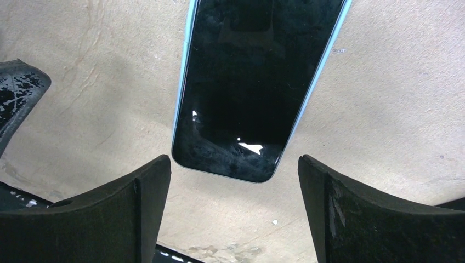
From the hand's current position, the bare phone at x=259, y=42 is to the right.
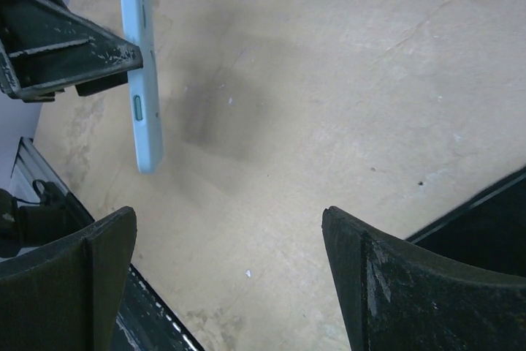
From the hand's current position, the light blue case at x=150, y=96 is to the left.
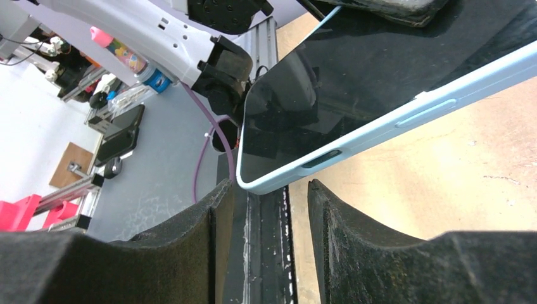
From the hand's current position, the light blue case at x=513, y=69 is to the right.
